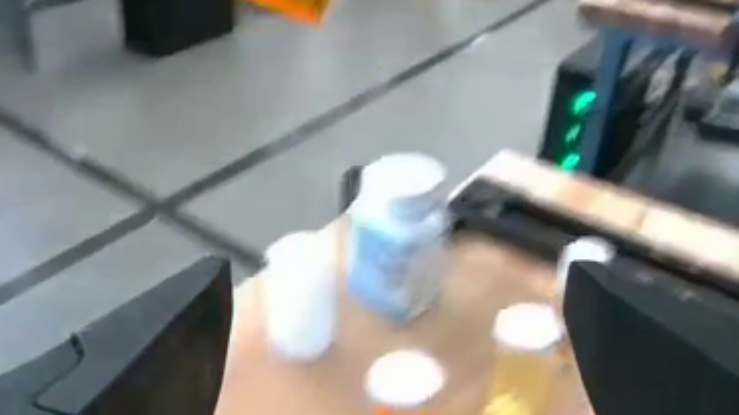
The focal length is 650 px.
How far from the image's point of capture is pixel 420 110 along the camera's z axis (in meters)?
2.975

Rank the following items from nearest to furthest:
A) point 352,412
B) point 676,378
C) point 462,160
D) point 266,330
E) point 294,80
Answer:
point 676,378 → point 352,412 → point 266,330 → point 462,160 → point 294,80

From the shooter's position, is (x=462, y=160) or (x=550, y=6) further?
(x=550, y=6)

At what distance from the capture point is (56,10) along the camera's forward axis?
151.30 inches

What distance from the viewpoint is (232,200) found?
227.9 cm

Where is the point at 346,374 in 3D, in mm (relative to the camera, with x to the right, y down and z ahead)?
(-12, 86, 337)

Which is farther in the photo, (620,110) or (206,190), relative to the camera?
(206,190)

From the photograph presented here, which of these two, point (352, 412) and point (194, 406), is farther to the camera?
point (352, 412)

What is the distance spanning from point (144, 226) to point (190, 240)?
18.1 centimetres

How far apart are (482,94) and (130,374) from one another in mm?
3193

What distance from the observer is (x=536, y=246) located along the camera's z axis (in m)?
0.667

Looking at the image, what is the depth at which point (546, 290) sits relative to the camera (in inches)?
15.67

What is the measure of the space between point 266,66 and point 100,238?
1576 millimetres

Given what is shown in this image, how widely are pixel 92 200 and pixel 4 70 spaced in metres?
1.391

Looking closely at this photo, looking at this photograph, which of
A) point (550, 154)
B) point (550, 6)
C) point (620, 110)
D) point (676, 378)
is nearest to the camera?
point (676, 378)

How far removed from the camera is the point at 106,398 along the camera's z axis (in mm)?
62

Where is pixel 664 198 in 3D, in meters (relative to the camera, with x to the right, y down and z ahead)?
(0.981, -0.032, 2.173)

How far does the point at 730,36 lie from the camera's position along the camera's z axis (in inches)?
54.94

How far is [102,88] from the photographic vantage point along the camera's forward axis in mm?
3018

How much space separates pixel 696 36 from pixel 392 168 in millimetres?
1349

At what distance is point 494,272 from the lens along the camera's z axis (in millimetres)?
411

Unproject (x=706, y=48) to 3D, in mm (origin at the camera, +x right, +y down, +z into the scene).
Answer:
(748, -354, 1434)

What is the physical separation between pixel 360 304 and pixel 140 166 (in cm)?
225.4
